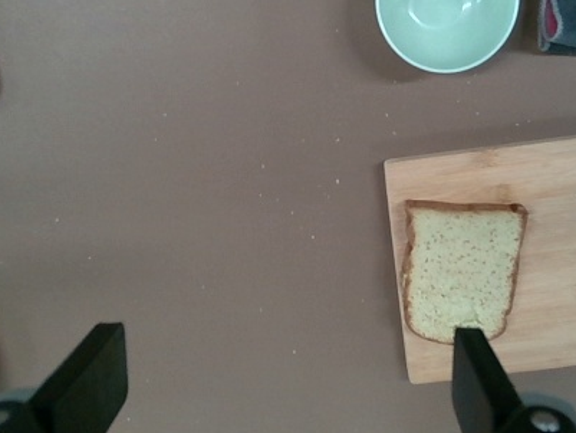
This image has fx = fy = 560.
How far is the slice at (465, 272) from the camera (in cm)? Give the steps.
Actual size ≈ 11.0 cm
Edges: (402, 270), (515, 275)
Apparent size = √((515 − 402)² + (275 − 270)²) = 113 px
Depth = focal length × actual size ÷ apparent size = 560 × 11.0 ÷ 113 = 54.5 cm
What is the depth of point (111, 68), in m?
0.531
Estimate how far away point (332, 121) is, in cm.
53.9
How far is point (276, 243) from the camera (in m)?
0.563
